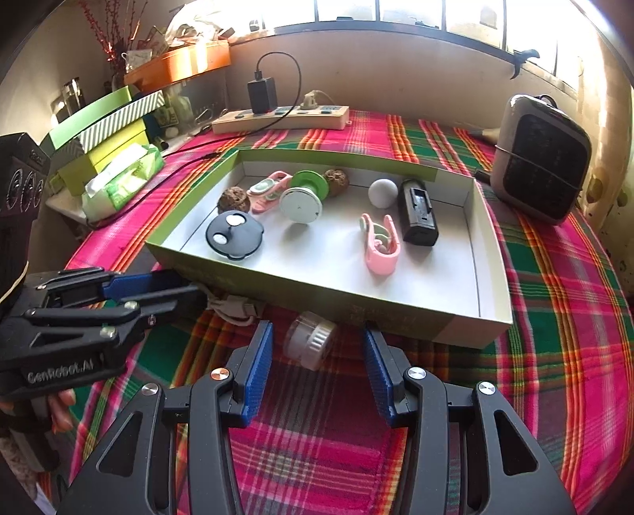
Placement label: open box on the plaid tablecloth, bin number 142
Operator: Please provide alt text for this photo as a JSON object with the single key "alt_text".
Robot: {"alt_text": "A robotic gripper positioned before an open box of small objects on a colourful plaid tablecloth."}
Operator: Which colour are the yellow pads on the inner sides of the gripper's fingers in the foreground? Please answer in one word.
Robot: Blue
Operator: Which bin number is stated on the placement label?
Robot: Bin number 142
Operator: Depth-wise, how much farther is the black charger seen at (262, 95) than the tissue pack seen at (123, 180)?
Robot: 10.3 centimetres
Operator: Check whether the distance from the camera to the spot seen at (311, 343) is below 7.6 centimetres. True or false?
Robot: false
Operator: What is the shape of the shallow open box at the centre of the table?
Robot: The open box is rectangular.
